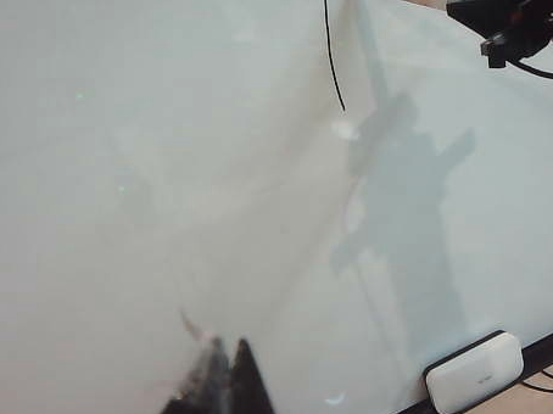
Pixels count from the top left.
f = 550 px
the white rounded box span (inches) = 5
the white rounded box physical width (inches) = 3
